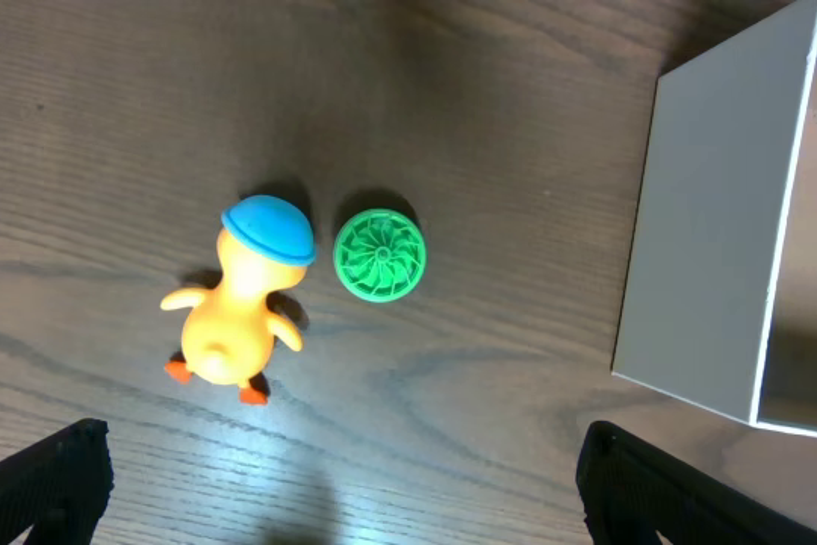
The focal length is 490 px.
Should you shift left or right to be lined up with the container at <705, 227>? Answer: right
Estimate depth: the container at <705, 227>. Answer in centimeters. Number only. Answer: 24.3
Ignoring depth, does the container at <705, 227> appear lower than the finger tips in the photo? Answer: no
